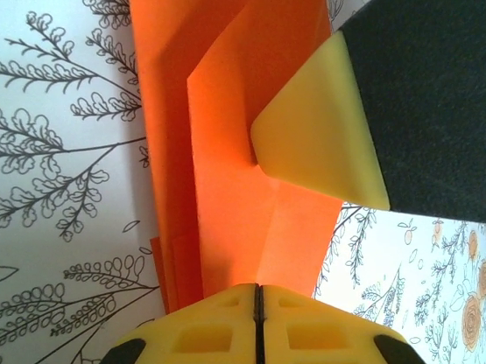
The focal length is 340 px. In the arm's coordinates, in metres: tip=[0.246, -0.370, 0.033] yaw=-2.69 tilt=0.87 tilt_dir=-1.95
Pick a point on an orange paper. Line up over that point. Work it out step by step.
Orange paper: pixel (225, 32)
Going straight down, the gripper lands at: (222, 289)
Offset right in the picture ≈ -0.011 m
Offset up in the picture ≈ 0.074 m
Picture right, in the arm's axes = (cos(yaw), sin(yaw)) = (cos(-2.69), sin(-2.69)) = (-0.900, -0.436)
Picture up, in the arm's axes = (-sin(yaw), cos(yaw)) = (0.436, -0.900)
Move = offset right * picture right + offset up * picture up = -0.011 * (-0.900, -0.436) + 0.074 * (0.436, -0.900) = (0.042, -0.062) m
Goal = tip + move = (0.246, -0.370) + (0.042, -0.062) = (0.288, -0.432) m
Length of the move = sqrt(0.042^2 + (-0.062)^2) = 0.075 m
Already lined up (within 0.02 m)? 0.075 >= 0.02, so no
